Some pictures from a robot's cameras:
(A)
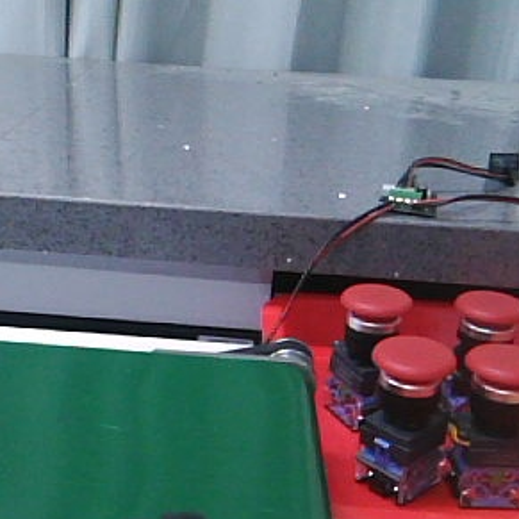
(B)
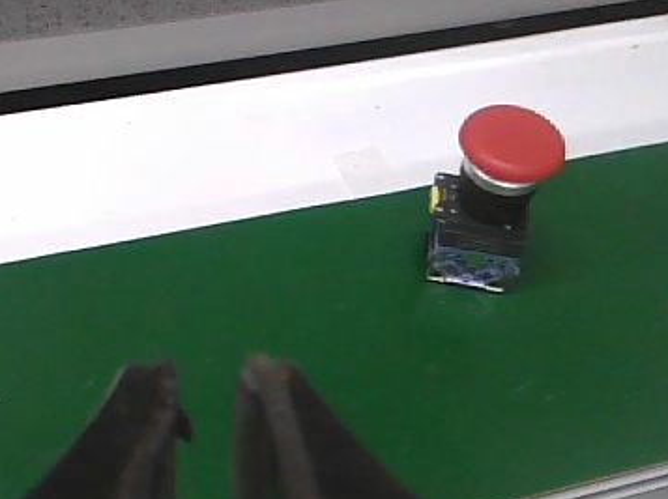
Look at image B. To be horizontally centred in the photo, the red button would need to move left.
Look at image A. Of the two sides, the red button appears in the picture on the right.
